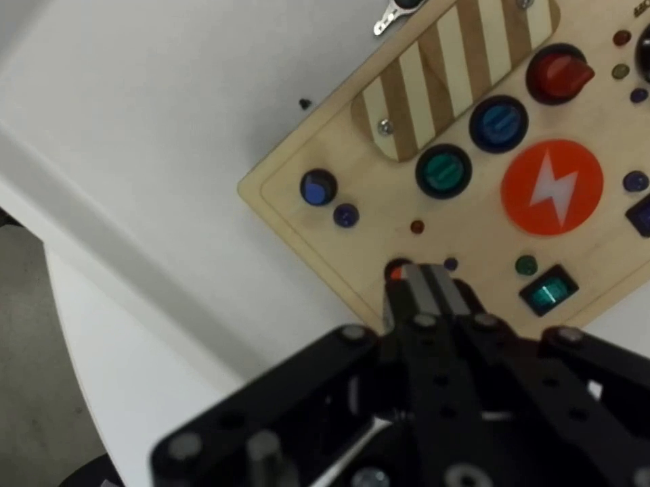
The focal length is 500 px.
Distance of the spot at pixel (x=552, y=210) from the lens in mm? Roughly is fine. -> 202 mm
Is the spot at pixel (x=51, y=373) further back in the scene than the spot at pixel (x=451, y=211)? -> Yes
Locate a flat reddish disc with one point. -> (x=552, y=187)
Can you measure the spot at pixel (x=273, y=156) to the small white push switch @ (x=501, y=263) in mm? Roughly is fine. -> Small white push switch not visible
